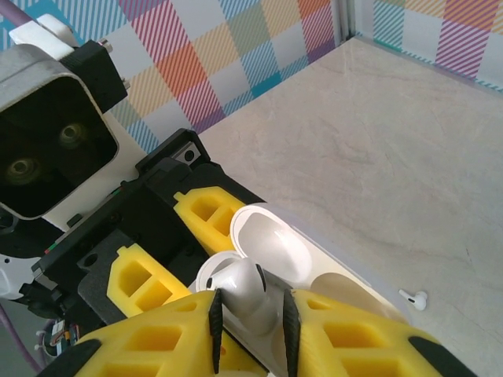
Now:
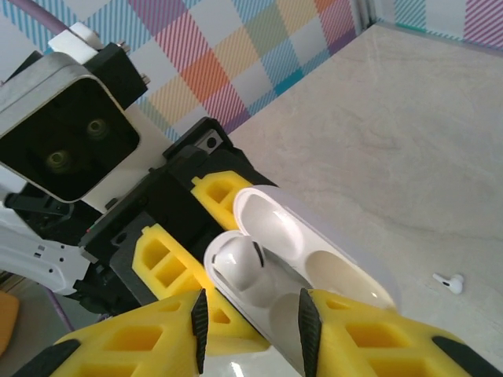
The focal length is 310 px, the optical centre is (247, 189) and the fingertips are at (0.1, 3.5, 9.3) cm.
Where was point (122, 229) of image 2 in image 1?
[91, 250]
